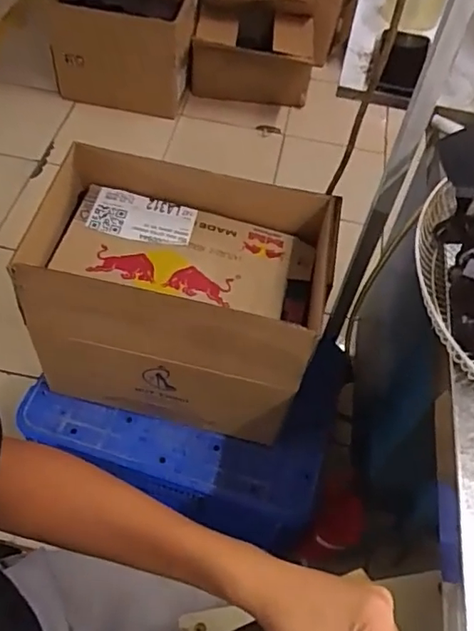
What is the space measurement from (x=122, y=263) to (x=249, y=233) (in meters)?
0.230

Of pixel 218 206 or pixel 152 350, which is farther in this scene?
pixel 218 206

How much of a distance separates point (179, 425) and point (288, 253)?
38.9 cm

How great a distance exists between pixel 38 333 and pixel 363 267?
576 millimetres

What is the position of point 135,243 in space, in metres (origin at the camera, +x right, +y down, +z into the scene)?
(-0.172, -0.122, 0.943)

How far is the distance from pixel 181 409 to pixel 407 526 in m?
0.480

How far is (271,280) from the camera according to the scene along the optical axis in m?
0.946

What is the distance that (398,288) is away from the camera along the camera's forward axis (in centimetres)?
109.8

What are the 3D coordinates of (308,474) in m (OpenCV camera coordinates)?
(0.129, 0.289, 1.007)

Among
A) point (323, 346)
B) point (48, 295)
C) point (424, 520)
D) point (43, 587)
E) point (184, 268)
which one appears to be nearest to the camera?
point (43, 587)

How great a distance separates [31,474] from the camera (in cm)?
43.3

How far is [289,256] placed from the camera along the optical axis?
969 mm

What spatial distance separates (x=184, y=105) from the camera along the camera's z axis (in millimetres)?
2076

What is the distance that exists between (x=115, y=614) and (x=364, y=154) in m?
1.805

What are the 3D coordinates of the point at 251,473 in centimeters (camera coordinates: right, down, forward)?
(2.6, 29.1, 101.7)

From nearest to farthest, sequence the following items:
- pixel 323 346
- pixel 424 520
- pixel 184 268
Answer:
pixel 184 268 → pixel 424 520 → pixel 323 346

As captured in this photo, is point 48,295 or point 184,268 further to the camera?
point 184,268

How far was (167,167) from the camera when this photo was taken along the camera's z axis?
0.941m

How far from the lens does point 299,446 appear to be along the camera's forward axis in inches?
41.37

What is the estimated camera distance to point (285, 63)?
206.4 cm

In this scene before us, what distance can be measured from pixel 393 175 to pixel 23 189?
4.753ft

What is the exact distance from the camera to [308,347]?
0.787 meters

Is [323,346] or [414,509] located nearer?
[414,509]
